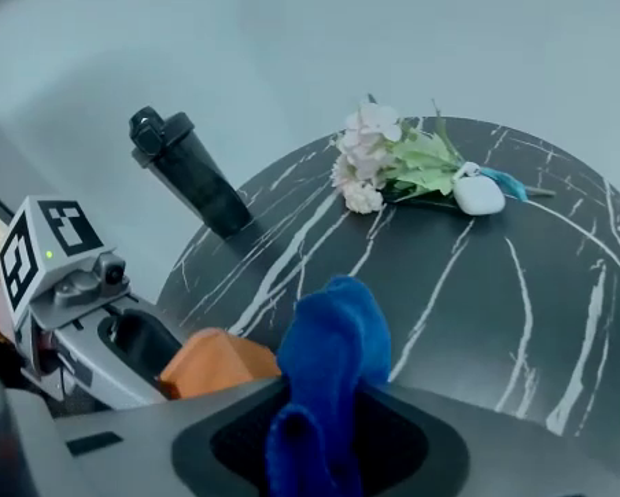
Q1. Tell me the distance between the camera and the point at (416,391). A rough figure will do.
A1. About 7 centimetres.

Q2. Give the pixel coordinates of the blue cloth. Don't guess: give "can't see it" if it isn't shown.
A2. (323,386)

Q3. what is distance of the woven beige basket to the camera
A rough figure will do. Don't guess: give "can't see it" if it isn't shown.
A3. can't see it

